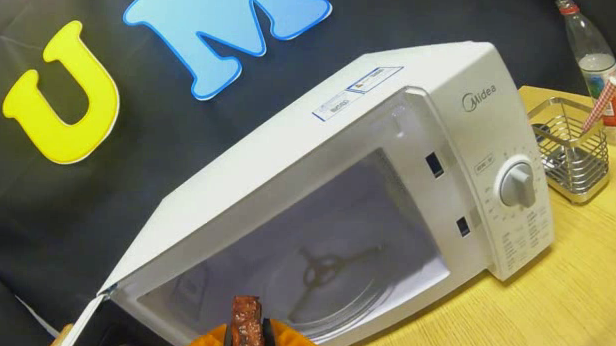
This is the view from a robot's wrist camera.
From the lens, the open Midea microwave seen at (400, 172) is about 0.213 m away.
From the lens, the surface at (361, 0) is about 0.569 m away.
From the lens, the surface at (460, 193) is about 0.223 m away.
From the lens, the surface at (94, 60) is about 0.539 m away.
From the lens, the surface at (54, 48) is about 0.515 m away.
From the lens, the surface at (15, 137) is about 0.535 m away.
